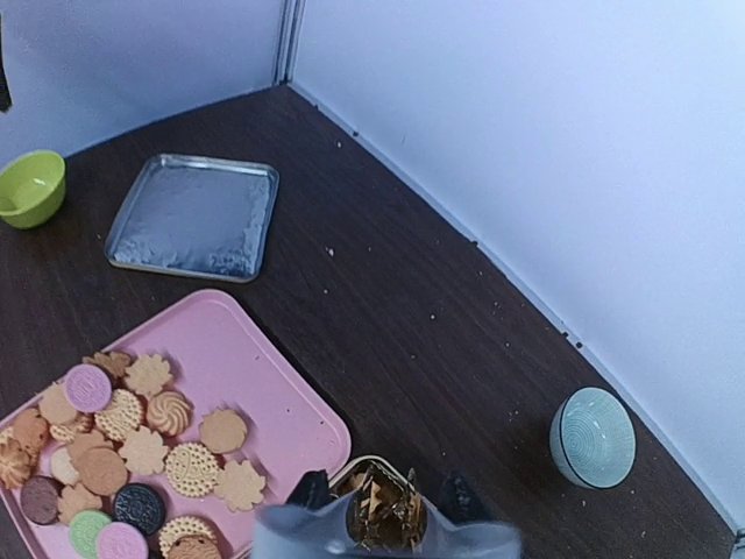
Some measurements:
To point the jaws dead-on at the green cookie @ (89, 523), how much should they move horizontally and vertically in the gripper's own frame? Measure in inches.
9.1 inches left and 7.0 inches down
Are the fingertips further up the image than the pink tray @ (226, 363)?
No
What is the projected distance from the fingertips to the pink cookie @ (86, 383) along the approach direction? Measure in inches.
5.7 inches
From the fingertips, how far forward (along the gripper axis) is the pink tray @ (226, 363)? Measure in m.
0.221 metres
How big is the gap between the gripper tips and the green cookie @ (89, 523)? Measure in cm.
29.5 centimetres
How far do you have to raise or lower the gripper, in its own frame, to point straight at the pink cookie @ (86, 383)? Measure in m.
0.105 metres down
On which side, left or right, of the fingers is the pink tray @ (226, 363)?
Left
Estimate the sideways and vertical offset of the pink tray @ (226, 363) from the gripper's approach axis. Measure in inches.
5.7 inches left and 5.0 inches down
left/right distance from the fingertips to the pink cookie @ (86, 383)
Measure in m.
0.253 metres left
